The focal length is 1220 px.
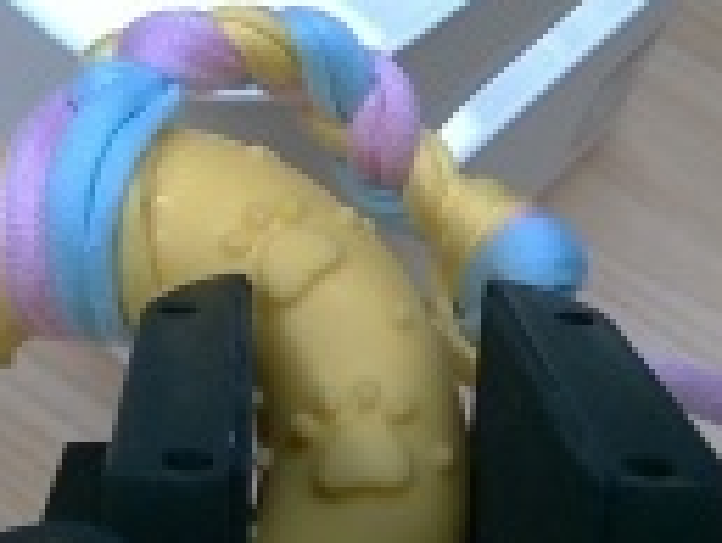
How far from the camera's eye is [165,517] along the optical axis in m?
0.073

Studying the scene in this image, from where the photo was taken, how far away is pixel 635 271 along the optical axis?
0.334 meters

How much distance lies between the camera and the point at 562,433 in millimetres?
82

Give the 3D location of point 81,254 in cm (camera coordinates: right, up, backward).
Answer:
(-2.6, 0.2, -11.2)

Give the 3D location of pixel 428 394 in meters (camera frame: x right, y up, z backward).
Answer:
(0.005, -0.010, -0.102)

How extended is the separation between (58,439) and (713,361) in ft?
0.555

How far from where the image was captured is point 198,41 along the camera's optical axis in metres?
0.135

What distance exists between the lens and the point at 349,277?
106 millimetres

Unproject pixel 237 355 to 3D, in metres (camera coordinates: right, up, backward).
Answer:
(-0.009, -0.006, -0.090)

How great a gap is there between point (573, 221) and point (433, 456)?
0.247 m

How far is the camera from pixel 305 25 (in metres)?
0.145

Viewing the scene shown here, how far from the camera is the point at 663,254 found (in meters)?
0.337

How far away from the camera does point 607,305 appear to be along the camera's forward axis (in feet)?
1.077

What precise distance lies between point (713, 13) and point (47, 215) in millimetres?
307

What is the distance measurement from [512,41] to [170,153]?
0.106 m

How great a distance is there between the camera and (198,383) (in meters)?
0.084
